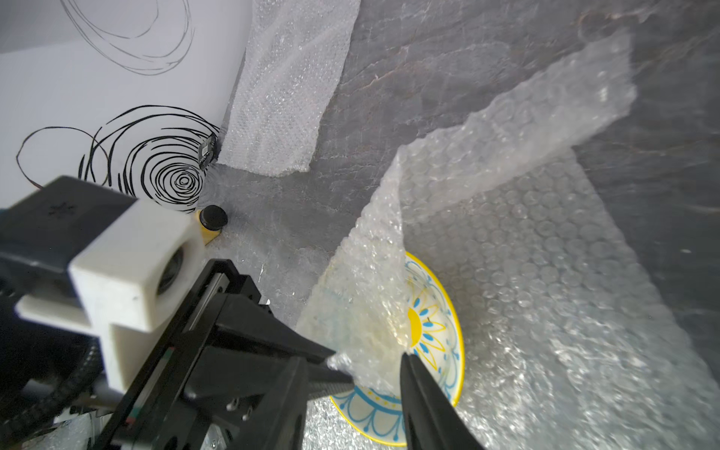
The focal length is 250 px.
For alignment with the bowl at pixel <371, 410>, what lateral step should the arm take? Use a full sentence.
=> Centering the tool tip on the bowl at pixel <371, 410> calls for a sideways translation of 0.5 in to the right.
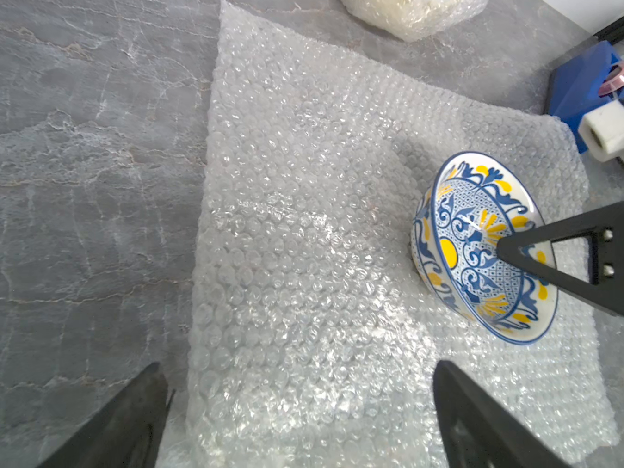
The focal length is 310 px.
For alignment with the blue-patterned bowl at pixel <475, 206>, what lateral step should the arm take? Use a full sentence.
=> Centering the tool tip on the blue-patterned bowl at pixel <475, 206> calls for a sideways translation of 5.4 in to the right.
